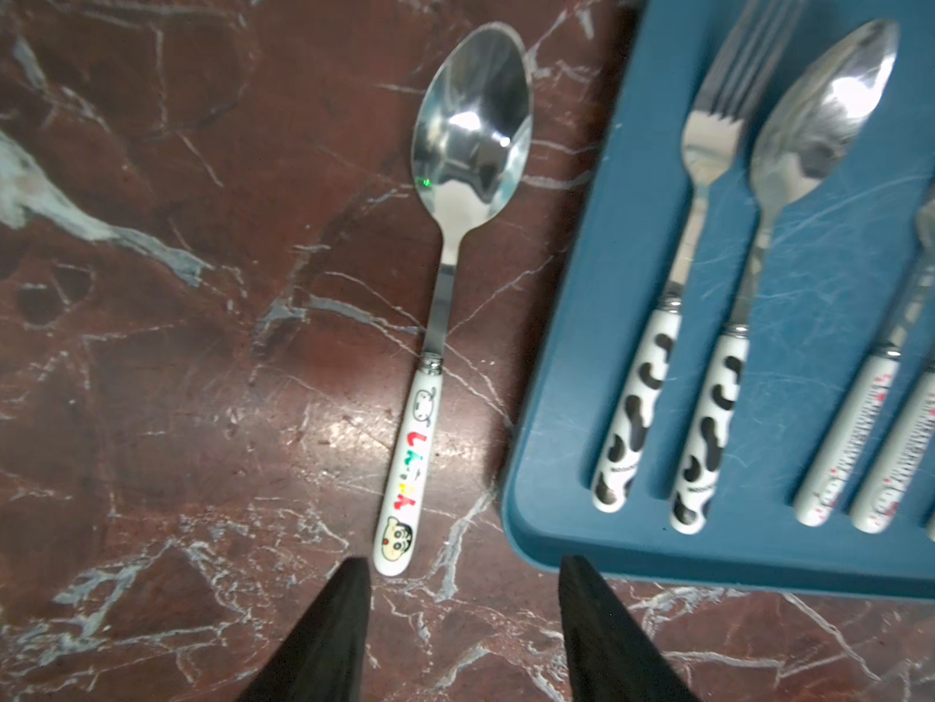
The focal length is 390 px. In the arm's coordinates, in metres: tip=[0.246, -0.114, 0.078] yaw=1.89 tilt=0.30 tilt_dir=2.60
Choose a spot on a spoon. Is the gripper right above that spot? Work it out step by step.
Spoon: pixel (470, 147)
Spot straight below the gripper: (429, 451)
Gap right in the image ≈ 0.015 m
Gap up in the image ≈ 0.096 m
Image right, in the arm's axes = (cos(yaw), sin(yaw)) = (cos(1.89), sin(1.89)) = (-0.314, 0.949)
Image up, in the arm's axes = (-sin(yaw), cos(yaw)) = (-0.949, -0.314)
Move = gap right · image right + gap up · image up = 0.015 · (-0.314, 0.949) + 0.096 · (-0.949, -0.314) = (-0.096, -0.016) m
Goal = tip + move = (0.246, -0.114) + (-0.096, -0.016) = (0.150, -0.130) m
Distance to move = √((-0.096)² + (-0.016)²) = 0.097 m
Lined up (within 0.02 m)? 0.097 ≥ 0.02, so no
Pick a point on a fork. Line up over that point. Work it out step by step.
Fork: pixel (731, 91)
Spot straight below the gripper: (429, 451)
Gap right in the image ≈ 0.108 m
Gap up in the image ≈ 0.117 m
Image right, in the arm's axes = (cos(yaw), sin(yaw)) = (cos(1.89), sin(1.89)) = (-0.314, 0.949)
Image up, in the arm's axes = (-sin(yaw), cos(yaw)) = (-0.949, -0.314)
Move = gap right · image right + gap up · image up = 0.108 · (-0.314, 0.949) + 0.117 · (-0.949, -0.314) = (-0.145, 0.066) m
Goal = tip + move = (0.246, -0.114) + (-0.145, 0.066) = (0.101, -0.048) m
Distance to move = √((-0.145)² + 0.066²) = 0.159 m
Lined up already (within 0.02 m)? 0.159 ≥ 0.02, so no
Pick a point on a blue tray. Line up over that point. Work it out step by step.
Blue tray: pixel (844, 250)
Spot straight below the gripper: (429, 451)
Gap right in the image ≈ 0.179 m
Gap up in the image ≈ 0.065 m
Image right, in the arm's axes = (cos(yaw), sin(yaw)) = (cos(1.89), sin(1.89)) = (-0.314, 0.949)
Image up, in the arm's axes = (-sin(yaw), cos(yaw)) = (-0.949, -0.314)
Move = gap right · image right + gap up · image up = 0.179 · (-0.314, 0.949) + 0.065 · (-0.949, -0.314) = (-0.118, 0.149) m
Goal = tip + move = (0.246, -0.114) + (-0.118, 0.149) = (0.128, 0.035) m
Distance to move = √((-0.118)² + 0.149²) = 0.190 m
Lined up already (within 0.02 m)? 0.190 ≥ 0.02, so no
